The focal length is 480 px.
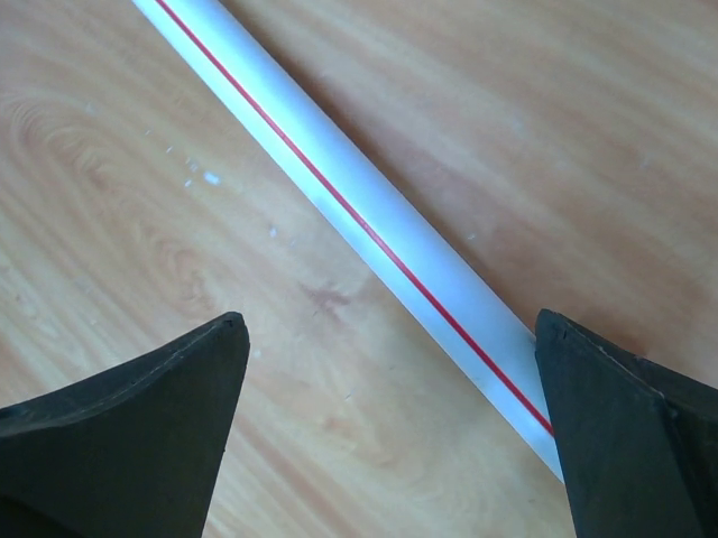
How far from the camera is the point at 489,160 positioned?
0.16 m

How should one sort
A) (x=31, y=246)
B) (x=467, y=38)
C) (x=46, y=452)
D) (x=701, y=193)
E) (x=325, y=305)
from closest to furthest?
1. (x=46, y=452)
2. (x=701, y=193)
3. (x=467, y=38)
4. (x=325, y=305)
5. (x=31, y=246)

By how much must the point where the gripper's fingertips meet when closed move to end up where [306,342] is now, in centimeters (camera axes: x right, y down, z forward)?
(-2.6, 1.3, 5.3)

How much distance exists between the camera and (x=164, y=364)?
10.4 centimetres

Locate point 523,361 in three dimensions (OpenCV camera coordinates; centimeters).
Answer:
(5.4, 3.0, 15.3)

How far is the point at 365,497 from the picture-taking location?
0.20m

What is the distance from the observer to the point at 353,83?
0.590 ft

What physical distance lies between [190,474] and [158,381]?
28mm

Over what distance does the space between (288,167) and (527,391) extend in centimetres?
11.6

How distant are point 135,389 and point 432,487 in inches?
5.26

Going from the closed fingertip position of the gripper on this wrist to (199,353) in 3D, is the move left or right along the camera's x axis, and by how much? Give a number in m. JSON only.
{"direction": "left", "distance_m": 0.042}

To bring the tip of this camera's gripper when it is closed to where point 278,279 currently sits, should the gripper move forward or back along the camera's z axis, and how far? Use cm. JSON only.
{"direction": "forward", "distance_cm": 5.5}

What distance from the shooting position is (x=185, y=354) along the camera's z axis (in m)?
0.11

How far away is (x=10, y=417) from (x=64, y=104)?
0.22 meters

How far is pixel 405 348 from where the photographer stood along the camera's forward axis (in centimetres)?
18.4

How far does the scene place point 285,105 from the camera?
178 millimetres

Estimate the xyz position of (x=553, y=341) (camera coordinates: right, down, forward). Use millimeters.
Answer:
(53, 20, 127)

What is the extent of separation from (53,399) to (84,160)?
7.52 inches

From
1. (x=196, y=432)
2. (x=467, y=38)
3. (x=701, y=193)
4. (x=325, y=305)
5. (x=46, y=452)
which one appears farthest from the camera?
(x=325, y=305)

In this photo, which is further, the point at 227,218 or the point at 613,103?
the point at 227,218

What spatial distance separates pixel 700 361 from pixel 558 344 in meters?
0.06

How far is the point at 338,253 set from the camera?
0.19 m

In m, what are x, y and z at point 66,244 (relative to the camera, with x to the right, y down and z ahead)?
(-0.151, -0.013, 0.258)

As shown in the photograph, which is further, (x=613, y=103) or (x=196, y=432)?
(x=613, y=103)

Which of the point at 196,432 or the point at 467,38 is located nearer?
the point at 196,432

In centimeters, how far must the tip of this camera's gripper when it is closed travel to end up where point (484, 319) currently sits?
3.8

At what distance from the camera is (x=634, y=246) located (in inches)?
5.76
